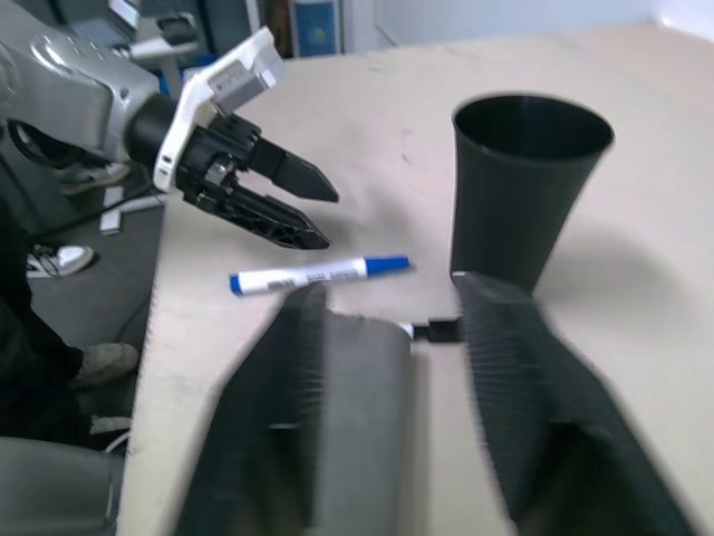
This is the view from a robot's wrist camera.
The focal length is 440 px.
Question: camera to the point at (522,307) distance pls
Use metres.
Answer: 0.076 m

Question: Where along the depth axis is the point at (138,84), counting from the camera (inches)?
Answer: 10.9 in

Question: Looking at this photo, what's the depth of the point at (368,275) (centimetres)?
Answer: 29.0 cm

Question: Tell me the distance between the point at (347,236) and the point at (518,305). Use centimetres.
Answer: 24.5 cm

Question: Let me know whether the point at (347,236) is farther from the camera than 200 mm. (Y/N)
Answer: Y

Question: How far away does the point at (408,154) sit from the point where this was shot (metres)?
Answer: 0.404 m

